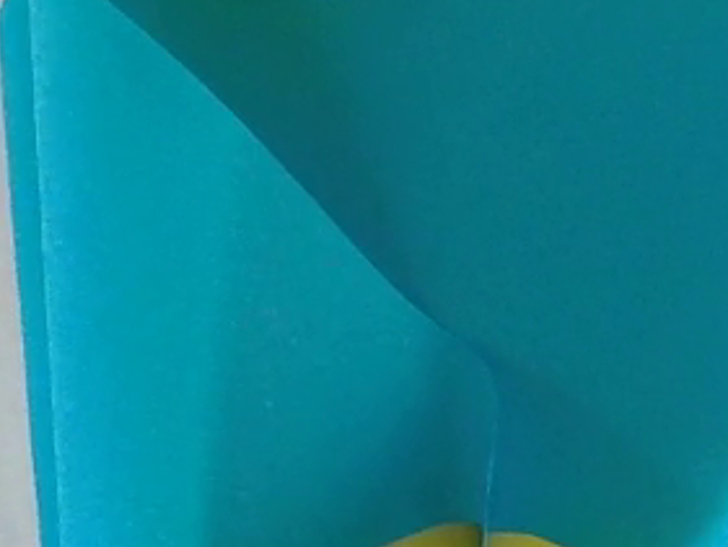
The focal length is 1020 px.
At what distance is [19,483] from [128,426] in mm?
15

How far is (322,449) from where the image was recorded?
10.1 cm

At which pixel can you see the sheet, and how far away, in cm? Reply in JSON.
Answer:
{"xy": [685, 29], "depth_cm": 10.0}

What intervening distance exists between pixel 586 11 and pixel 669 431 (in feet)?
0.142

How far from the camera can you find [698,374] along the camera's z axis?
0.096 meters

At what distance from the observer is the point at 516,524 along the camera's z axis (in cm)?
9.8

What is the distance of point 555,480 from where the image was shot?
0.098 metres

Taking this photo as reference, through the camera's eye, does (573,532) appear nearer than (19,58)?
Yes

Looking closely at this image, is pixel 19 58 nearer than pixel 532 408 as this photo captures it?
No

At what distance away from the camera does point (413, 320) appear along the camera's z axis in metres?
0.102

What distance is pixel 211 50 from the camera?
111 millimetres

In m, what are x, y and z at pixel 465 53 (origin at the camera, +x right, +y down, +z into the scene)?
(0.011, -0.023, 0.105)

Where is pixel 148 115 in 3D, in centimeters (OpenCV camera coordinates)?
(-2.3, -1.7, 11.1)

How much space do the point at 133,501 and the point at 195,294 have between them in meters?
0.021

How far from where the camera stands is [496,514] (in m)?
0.098

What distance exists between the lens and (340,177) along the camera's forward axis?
0.349 ft
